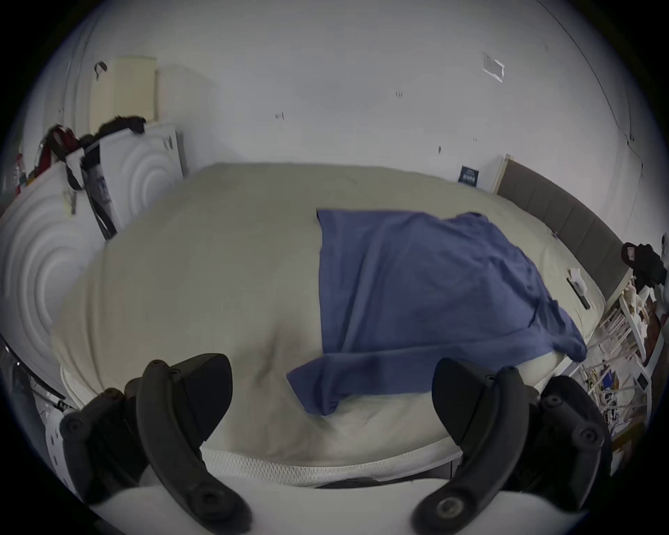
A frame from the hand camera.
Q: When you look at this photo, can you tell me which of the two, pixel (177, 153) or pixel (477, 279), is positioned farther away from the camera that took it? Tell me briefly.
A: Between pixel (477, 279) and pixel (177, 153), the one that lies farther from the camera is pixel (177, 153).
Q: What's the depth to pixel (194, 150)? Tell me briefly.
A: The distance between the lens and pixel (194, 150) is 87.0 cm.
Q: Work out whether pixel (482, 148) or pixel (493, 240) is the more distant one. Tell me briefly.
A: Between pixel (482, 148) and pixel (493, 240), the more distant from the lens is pixel (482, 148).
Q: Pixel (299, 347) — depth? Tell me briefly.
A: Pixel (299, 347) appears at a camera distance of 22.5 cm.
